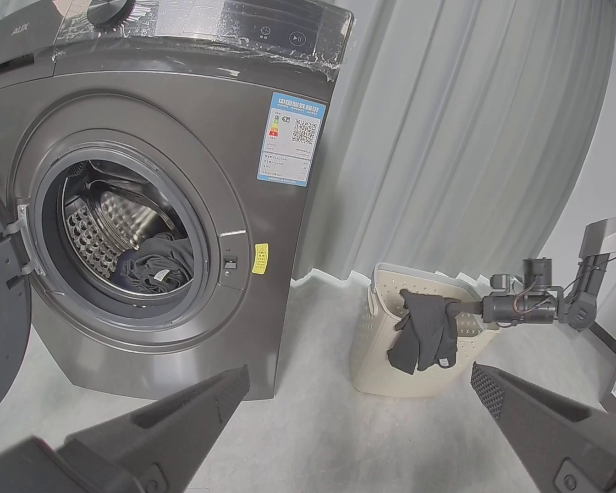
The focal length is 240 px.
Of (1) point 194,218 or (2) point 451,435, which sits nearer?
(1) point 194,218

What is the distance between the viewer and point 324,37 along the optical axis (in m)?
0.23

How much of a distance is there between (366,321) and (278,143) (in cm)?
54.8

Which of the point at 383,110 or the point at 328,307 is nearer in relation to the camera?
the point at 383,110

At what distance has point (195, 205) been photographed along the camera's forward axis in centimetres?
32.2

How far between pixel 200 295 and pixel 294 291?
2.300 feet

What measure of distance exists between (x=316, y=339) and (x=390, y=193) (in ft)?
2.29

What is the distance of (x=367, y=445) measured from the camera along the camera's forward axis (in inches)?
20.24

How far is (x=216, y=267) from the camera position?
375 mm

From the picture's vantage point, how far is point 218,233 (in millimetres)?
348

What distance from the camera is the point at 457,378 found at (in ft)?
2.38

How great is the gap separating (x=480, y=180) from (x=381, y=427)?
4.011ft

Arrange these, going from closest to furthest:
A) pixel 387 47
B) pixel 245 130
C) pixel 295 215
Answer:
1. pixel 245 130
2. pixel 295 215
3. pixel 387 47

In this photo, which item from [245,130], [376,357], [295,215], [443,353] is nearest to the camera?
[245,130]

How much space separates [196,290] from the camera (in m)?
0.39

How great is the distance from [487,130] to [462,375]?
1.15m

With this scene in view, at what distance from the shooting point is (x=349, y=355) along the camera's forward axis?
2.615 feet

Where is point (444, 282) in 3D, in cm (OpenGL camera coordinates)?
(46.1, -12.5, -71.6)

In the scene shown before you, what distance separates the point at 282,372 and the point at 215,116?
70.1 centimetres

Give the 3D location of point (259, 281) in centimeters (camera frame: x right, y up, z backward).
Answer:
(-8.0, -5.6, -39.1)

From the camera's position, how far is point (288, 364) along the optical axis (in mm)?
732

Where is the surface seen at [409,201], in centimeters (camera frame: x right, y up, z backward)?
(44.9, 20.8, -99.0)

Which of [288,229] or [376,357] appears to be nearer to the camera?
[288,229]
